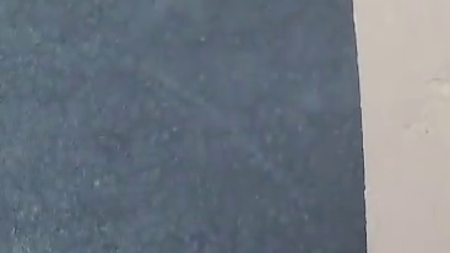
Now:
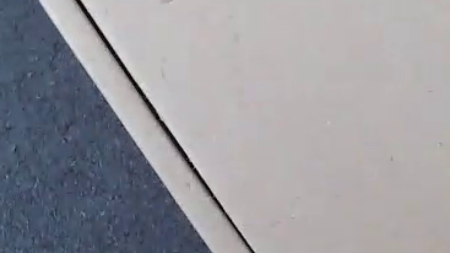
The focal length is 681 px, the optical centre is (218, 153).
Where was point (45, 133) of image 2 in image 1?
out of view
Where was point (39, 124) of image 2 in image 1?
out of view
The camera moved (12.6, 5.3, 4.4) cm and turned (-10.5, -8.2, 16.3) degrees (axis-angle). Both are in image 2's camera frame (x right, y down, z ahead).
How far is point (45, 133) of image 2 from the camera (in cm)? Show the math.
In image 1: out of view, so can't triangulate
Depth by eye: about 22.0 cm
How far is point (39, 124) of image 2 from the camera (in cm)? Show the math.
In image 1: out of view, so can't triangulate
Depth by eye: about 22.0 cm
